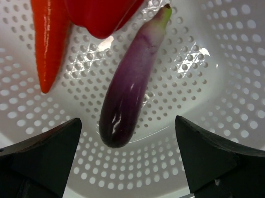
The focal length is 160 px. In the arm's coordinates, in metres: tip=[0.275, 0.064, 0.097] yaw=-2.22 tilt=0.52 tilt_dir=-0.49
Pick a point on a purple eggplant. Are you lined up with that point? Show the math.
Purple eggplant: pixel (126, 103)
Where the gripper would land: (130, 110)
Error right in the picture: about -0.004 m
Error up in the picture: about 0.008 m
Picture right, in the arm's axes = (cos(yaw), sin(yaw)) = (cos(-2.22), sin(-2.22)) = (-0.605, -0.797)
Picture up, in the arm's axes = (-sin(yaw), cos(yaw)) = (0.797, -0.605)
Move = error right * picture right + error up * picture up = -0.004 * (-0.605, -0.797) + 0.008 * (0.797, -0.605) = (0.009, -0.002) m
New position = tip + move = (0.275, 0.064) + (0.009, -0.002) = (0.284, 0.062) m
Length of the move = sqrt(0.009^2 + (-0.002)^2) = 0.009 m
Lined up (within 0.02 m)? 0.009 < 0.02, so yes
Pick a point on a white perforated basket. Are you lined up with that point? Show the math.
White perforated basket: pixel (215, 62)
Where the gripper would land: (130, 110)
Error right in the picture: about 0.095 m
Error up in the picture: about 0.044 m
Picture right, in the arm's axes = (cos(yaw), sin(yaw)) = (cos(-2.22), sin(-2.22)) = (-0.605, -0.797)
Picture up, in the arm's axes = (-sin(yaw), cos(yaw)) = (0.797, -0.605)
Move = error right * picture right + error up * picture up = 0.095 * (-0.605, -0.797) + 0.044 * (0.797, -0.605) = (-0.022, -0.102) m
New position = tip + move = (0.275, 0.064) + (-0.022, -0.102) = (0.253, -0.038) m
Length of the move = sqrt((-0.022)^2 + (-0.102)^2) = 0.104 m
Lined up (within 0.02 m)? 0.104 >= 0.02, so no
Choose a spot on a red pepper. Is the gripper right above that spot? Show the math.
Red pepper: pixel (101, 14)
Where the gripper would land: (130, 110)
Error right in the picture: about -0.019 m
Error up in the picture: about 0.088 m
Picture right, in the arm's axes = (cos(yaw), sin(yaw)) = (cos(-2.22), sin(-2.22)) = (-0.605, -0.797)
Picture up, in the arm's axes = (-sin(yaw), cos(yaw)) = (0.797, -0.605)
Move = error right * picture right + error up * picture up = -0.019 * (-0.605, -0.797) + 0.088 * (0.797, -0.605) = (0.082, -0.038) m
New position = tip + move = (0.275, 0.064) + (0.082, -0.038) = (0.357, 0.026) m
Length of the move = sqrt(0.082^2 + (-0.038)^2) = 0.090 m
Lined up (within 0.02 m)? 0.090 >= 0.02, so no
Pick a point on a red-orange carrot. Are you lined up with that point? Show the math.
Red-orange carrot: pixel (47, 41)
Where the gripper would land: (130, 110)
Error right in the picture: about -0.085 m
Error up in the picture: about 0.070 m
Picture right, in the arm's axes = (cos(yaw), sin(yaw)) = (cos(-2.22), sin(-2.22)) = (-0.605, -0.797)
Picture up, in the arm's axes = (-sin(yaw), cos(yaw)) = (0.797, -0.605)
Move = error right * picture right + error up * picture up = -0.085 * (-0.605, -0.797) + 0.070 * (0.797, -0.605) = (0.107, 0.025) m
New position = tip + move = (0.275, 0.064) + (0.107, 0.025) = (0.382, 0.089) m
Length of the move = sqrt(0.107^2 + 0.025^2) = 0.110 m
Lined up (within 0.02 m)? 0.110 >= 0.02, so no
